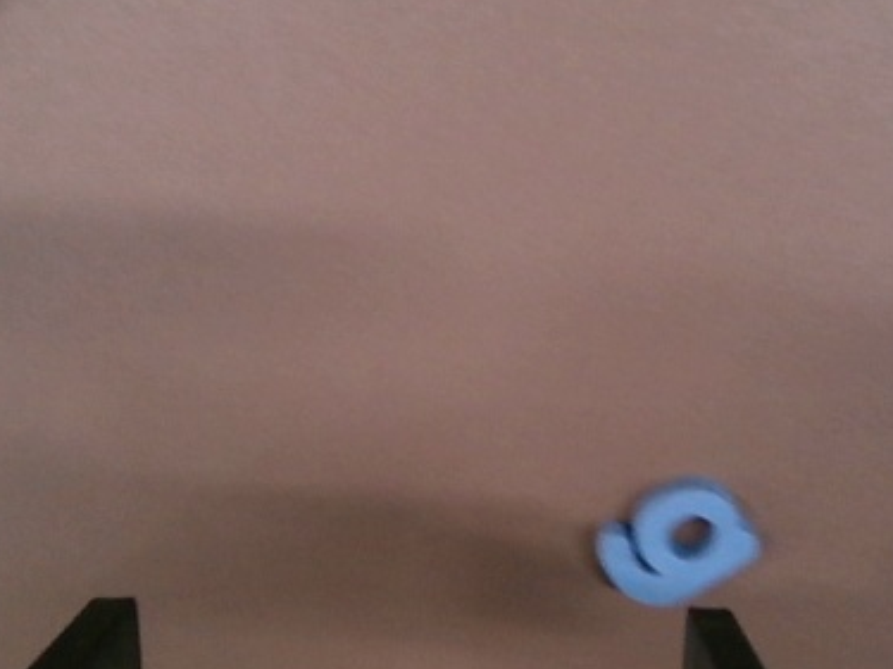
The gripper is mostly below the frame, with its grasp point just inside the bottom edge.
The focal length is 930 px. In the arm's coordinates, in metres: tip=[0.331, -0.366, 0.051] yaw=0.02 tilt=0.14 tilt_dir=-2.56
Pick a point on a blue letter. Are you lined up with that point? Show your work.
Blue letter: at (677, 546)
Going straight down, the gripper lands at: (458, 518)
Error right in the image ~ 0.051 m
Error up in the image ~ -0.004 m
Image right, in the arm's axes = (cos(yaw), sin(yaw)) = (cos(0.02), sin(0.02)) = (1.000, 0.020)
Image up, in the arm's axes = (-sin(yaw), cos(yaw)) = (-0.020, 1.000)
Move = error right * image right + error up * image up = 0.051 * (1.000, 0.020) + (-0.004) * (-0.020, 1.000) = (0.051, -0.003) m
Goal = tip + move = (0.331, -0.366) + (0.051, -0.003) = (0.382, -0.369) m
Length of the move = sqrt(0.051**2 + (-0.003)**2) = 0.051 m
Lined up (within 0.02 m)? 0.051 >= 0.02, so no
